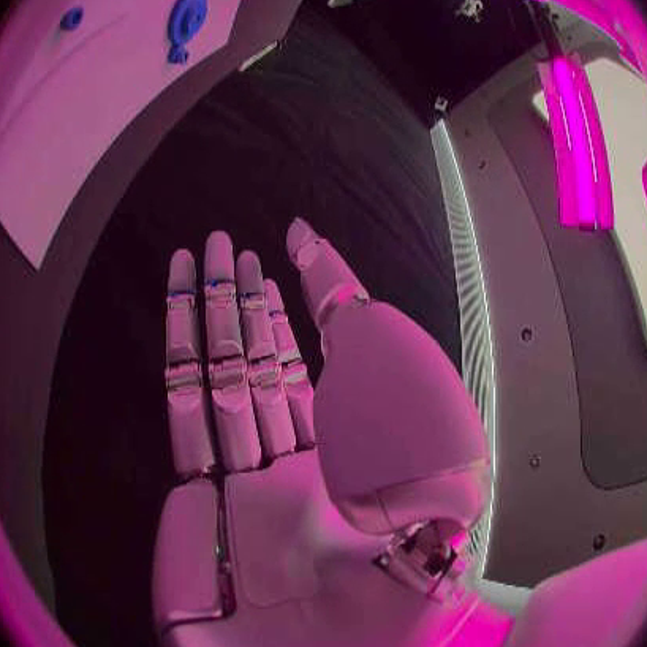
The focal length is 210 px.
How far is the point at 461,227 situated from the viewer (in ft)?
5.479

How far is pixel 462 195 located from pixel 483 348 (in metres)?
1.255

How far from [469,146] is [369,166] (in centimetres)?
159.9

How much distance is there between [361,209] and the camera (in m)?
1.018

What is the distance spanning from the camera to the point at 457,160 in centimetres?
180.2

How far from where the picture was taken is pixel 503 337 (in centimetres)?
126.2

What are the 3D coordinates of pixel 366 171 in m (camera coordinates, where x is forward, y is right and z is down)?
(1.095, 0.241, -0.701)

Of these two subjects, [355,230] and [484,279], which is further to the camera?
[484,279]

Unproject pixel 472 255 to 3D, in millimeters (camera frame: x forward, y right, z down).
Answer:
(1559, 1299, -481)

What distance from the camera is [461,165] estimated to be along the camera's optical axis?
176.2cm

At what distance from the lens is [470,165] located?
164.6cm

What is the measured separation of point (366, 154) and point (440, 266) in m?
0.862

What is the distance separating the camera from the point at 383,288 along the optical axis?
1029 millimetres

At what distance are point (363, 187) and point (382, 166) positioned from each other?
31.3 centimetres

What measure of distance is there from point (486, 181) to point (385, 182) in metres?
1.236

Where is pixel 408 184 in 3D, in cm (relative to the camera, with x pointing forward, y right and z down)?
(138.2, 62.9, -83.3)

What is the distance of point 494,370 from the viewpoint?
4.232 ft

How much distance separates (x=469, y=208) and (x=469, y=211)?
0.112 ft

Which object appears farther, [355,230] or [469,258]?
[469,258]

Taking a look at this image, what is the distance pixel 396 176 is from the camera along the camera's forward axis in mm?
1292
